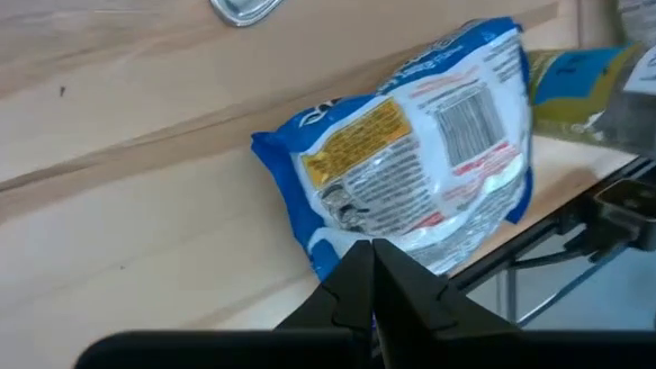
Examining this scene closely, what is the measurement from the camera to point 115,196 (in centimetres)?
13.5

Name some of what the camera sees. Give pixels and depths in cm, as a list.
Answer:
- herb jar (575, 93): 15.8 cm

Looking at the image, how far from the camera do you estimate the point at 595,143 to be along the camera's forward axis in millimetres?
160

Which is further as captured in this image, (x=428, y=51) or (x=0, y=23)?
(x=428, y=51)

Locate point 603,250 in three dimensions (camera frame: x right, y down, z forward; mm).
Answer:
(188, 45, 237)

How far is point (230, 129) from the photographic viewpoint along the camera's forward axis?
0.481 ft

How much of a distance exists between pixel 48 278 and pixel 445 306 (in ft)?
0.456

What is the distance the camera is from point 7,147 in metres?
0.117

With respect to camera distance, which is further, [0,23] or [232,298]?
[232,298]

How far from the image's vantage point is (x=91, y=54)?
0.395ft

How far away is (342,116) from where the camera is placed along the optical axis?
12.6 cm

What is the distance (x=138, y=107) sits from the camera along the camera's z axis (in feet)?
0.427

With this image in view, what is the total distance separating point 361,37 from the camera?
161 mm

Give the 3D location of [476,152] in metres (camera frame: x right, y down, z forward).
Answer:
(0.056, -0.012, 0.134)

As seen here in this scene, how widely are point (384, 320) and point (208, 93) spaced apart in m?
0.104

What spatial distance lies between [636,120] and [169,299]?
7.98 inches

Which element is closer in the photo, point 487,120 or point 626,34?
point 487,120

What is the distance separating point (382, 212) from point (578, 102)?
0.106m
